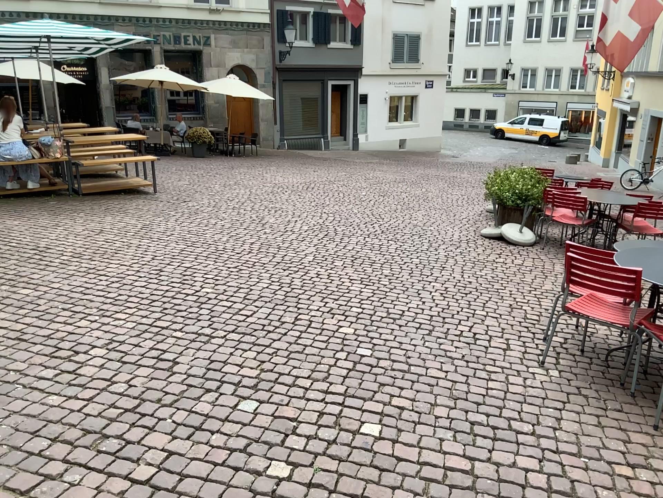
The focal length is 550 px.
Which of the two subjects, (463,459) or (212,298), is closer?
(463,459)

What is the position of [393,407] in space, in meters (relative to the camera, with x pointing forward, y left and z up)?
(2.78, -0.34, -0.80)

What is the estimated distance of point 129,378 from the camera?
2877 millimetres

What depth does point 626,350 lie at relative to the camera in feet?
12.0

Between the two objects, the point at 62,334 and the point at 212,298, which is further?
the point at 212,298

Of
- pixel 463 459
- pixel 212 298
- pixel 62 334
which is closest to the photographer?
pixel 463 459

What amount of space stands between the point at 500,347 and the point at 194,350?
1935mm

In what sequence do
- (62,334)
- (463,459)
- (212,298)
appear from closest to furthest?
1. (463,459)
2. (62,334)
3. (212,298)

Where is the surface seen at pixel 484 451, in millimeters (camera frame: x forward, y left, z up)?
(2471, -711, -906)

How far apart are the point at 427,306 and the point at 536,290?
1.22m

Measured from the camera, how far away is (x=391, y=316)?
3.99 metres

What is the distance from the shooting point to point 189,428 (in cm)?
249

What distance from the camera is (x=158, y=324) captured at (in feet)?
11.7

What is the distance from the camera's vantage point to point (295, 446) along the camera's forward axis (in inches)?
94.8

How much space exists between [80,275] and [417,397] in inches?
116

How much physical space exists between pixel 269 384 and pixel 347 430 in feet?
1.85

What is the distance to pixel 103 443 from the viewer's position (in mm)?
2342

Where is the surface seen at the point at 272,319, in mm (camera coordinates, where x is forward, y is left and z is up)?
(3809, 374, -482)

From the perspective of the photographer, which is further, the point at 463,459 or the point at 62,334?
the point at 62,334

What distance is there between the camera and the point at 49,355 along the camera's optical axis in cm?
307

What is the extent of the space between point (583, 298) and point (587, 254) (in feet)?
0.89

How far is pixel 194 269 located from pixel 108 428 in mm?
2383

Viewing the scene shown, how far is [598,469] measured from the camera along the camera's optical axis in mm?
2385
